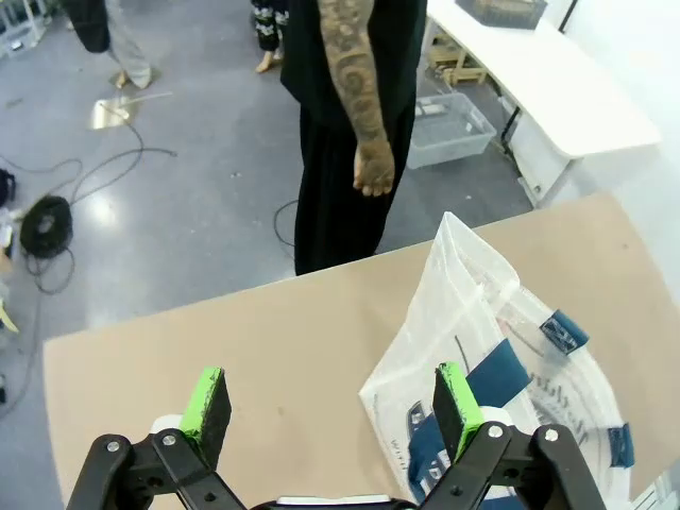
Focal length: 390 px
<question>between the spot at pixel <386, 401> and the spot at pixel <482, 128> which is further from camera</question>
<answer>The spot at pixel <482, 128>.</answer>
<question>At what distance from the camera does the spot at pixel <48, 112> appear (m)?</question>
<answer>2.14 metres.</answer>
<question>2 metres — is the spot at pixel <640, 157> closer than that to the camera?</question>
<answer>Yes.</answer>
